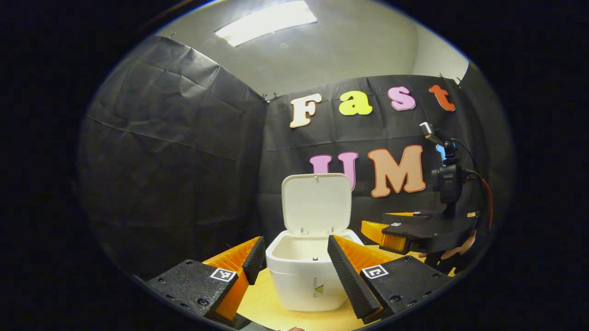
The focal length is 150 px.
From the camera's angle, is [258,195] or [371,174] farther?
[258,195]

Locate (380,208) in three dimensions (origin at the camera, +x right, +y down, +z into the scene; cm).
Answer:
(52.3, 29.0, 73.7)

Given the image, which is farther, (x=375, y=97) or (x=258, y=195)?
(x=258, y=195)

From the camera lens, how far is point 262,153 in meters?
1.171

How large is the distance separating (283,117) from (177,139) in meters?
0.875

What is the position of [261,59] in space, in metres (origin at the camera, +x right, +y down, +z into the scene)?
(-0.470, -1.758, 1.524)

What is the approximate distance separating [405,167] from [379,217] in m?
0.378

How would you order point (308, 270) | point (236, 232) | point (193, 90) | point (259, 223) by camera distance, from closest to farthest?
point (308, 270)
point (193, 90)
point (236, 232)
point (259, 223)

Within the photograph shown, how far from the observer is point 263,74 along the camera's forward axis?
1823 mm

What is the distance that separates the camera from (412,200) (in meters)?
0.639

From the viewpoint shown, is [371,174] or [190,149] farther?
[371,174]

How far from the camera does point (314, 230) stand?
1.384 feet

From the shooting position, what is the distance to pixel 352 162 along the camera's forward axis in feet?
2.825

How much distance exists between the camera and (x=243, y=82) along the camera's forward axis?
897mm

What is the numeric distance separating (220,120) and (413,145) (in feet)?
3.811

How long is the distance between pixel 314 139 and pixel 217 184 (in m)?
0.716

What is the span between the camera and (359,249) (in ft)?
0.311

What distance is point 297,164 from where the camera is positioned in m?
1.037

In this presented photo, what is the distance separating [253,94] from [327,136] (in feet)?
2.355

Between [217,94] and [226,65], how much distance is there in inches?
66.56

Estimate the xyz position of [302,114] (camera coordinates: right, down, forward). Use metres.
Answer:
(0.066, -0.474, 1.091)

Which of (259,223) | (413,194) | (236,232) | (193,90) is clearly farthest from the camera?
(259,223)

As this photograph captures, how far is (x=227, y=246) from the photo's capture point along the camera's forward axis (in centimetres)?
69.2
